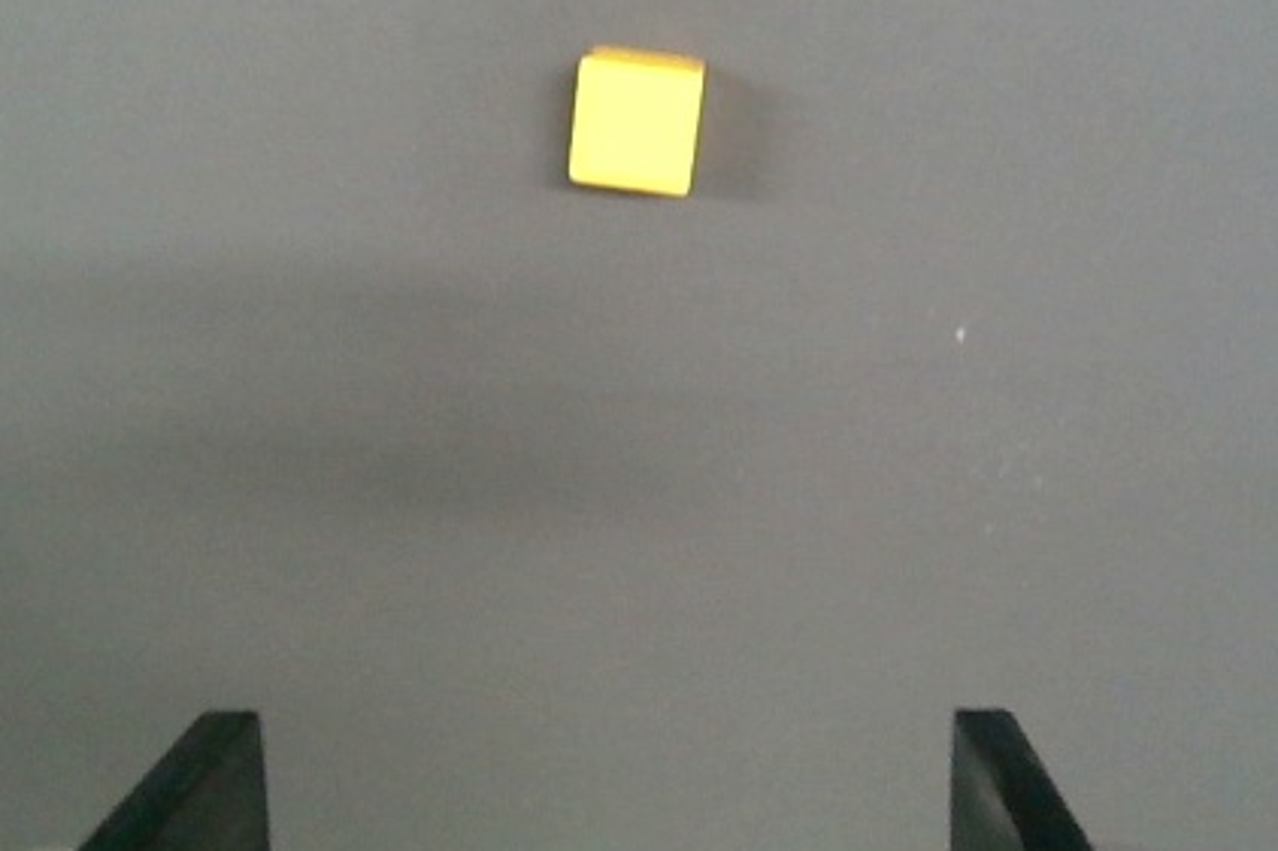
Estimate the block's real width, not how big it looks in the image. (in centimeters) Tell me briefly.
Best guess: 5.0 cm.
